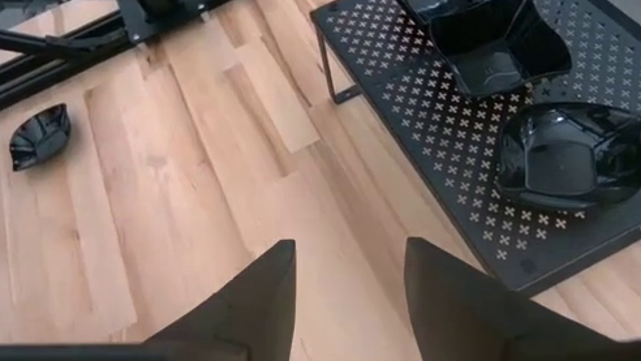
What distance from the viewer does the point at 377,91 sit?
37.3 cm

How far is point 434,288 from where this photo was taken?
0.086 meters

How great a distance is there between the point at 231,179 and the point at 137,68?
0.263 m

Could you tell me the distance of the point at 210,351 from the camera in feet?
0.135

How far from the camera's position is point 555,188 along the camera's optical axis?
0.978 feet

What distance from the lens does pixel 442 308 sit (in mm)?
82

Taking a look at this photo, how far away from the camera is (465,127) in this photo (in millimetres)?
342

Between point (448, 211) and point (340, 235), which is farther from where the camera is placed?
point (340, 235)

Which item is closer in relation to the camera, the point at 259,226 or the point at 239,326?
the point at 239,326

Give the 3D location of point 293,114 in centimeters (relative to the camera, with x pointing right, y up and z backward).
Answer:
(-3.4, 8.5, -54.6)

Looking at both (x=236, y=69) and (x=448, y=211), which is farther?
(x=236, y=69)

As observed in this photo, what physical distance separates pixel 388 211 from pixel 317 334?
0.488 ft

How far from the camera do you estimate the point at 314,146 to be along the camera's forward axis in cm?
51.7

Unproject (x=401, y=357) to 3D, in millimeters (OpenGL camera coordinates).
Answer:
(76, -166, -394)

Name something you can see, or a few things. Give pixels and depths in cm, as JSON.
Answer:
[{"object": "deep square plate", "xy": [493, 43], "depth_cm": 37.4}, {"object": "wavy-edged plate", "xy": [571, 153], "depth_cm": 30.1}]

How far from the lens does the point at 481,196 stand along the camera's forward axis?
1.029ft

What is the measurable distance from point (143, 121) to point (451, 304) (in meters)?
0.579

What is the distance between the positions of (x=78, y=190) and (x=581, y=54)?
58.0cm
